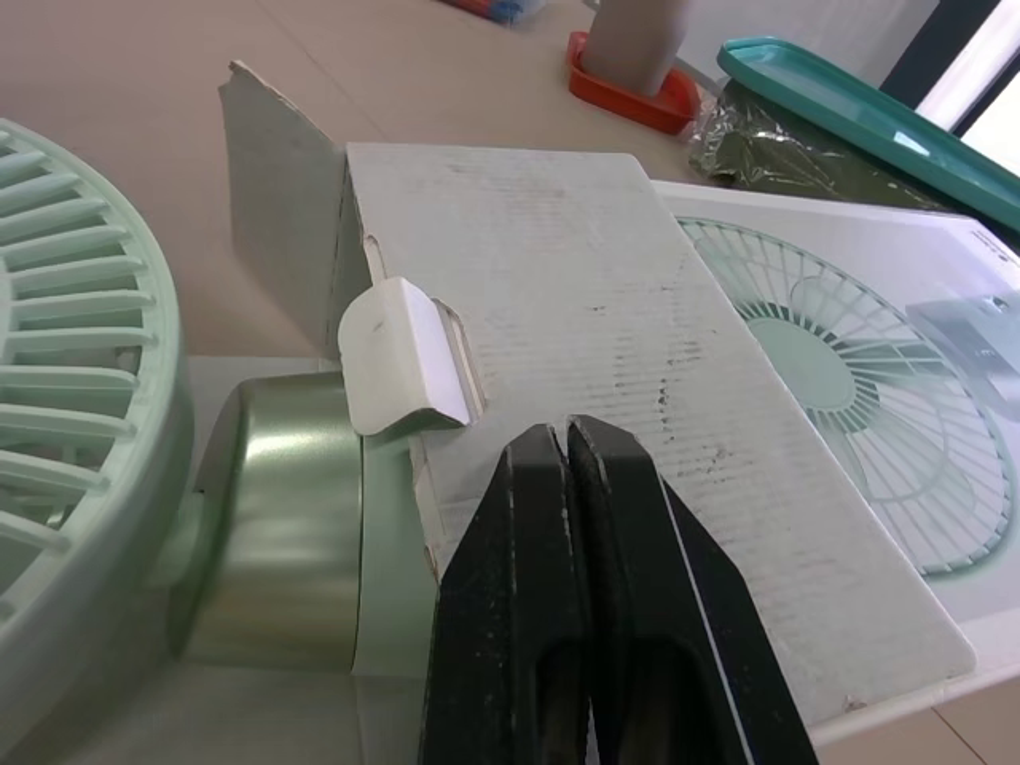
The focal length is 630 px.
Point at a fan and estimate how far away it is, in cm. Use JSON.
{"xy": [894, 410], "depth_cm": 14.9}
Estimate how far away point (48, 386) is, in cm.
9.5
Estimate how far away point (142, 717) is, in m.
0.131
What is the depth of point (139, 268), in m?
0.114
